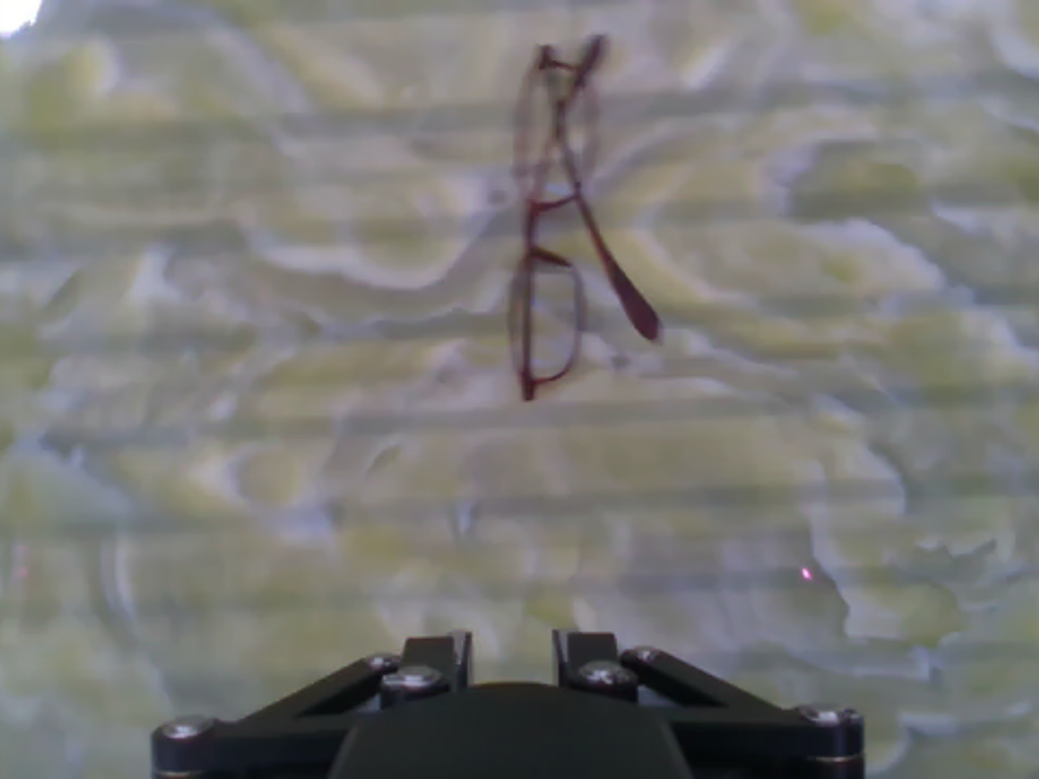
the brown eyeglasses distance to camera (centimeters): 37.0
